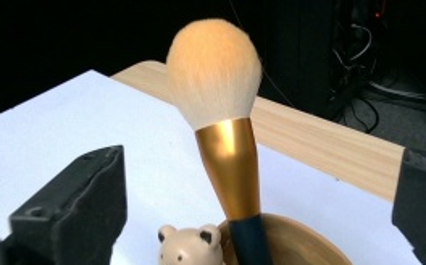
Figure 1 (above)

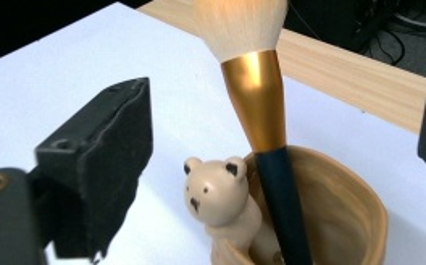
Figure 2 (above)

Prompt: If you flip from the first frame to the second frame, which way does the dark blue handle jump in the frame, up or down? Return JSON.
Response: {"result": "up"}

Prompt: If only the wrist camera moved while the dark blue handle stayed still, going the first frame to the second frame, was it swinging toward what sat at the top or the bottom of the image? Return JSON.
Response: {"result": "the bottom"}

